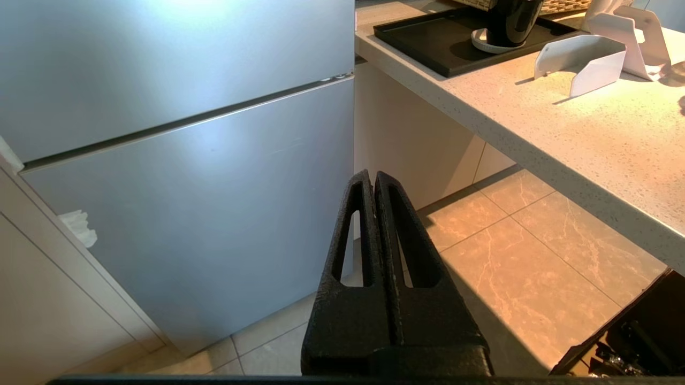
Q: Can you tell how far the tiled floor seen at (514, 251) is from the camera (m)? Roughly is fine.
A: About 1.37 m.
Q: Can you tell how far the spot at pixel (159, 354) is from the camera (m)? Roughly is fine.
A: About 1.12 m.
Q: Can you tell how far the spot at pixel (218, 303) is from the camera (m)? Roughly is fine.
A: About 0.99 m.
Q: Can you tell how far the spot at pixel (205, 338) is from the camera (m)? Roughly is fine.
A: About 1.07 m.
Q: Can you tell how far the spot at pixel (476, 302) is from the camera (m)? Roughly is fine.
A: About 1.21 m.
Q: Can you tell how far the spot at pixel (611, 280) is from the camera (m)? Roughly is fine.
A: About 1.29 m.
